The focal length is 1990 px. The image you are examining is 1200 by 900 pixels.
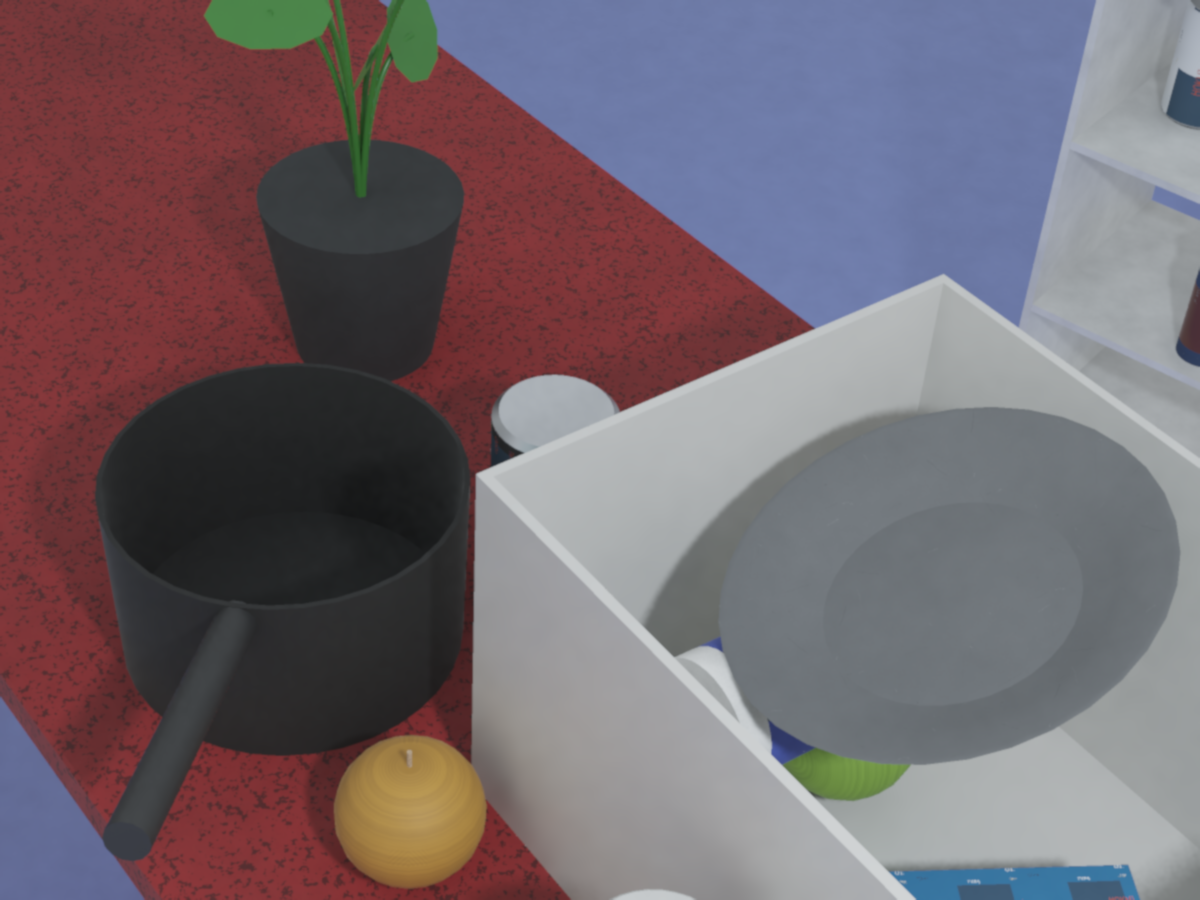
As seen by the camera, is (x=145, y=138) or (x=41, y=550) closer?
(x=41, y=550)

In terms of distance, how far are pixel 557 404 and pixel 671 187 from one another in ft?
6.670

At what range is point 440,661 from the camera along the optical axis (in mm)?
1104

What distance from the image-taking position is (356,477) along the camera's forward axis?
1.196m

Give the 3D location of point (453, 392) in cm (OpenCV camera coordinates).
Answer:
(-9.7, -3.8, 132.0)

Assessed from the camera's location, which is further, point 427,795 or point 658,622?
point 658,622

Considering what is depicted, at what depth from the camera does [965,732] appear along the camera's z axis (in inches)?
34.14

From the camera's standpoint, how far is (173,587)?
1008mm

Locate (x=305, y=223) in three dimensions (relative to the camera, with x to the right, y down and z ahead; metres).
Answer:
(-0.185, -0.142, 1.250)

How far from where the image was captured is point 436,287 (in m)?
1.291

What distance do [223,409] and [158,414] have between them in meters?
0.045

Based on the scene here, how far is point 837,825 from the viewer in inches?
30.76

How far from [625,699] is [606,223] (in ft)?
2.157

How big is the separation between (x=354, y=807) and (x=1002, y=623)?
327 millimetres

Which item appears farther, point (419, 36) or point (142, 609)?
point (419, 36)

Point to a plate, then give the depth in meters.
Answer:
(949, 586), 0.942 meters

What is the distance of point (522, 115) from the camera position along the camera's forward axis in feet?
5.213

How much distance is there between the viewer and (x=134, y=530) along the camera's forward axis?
1135mm
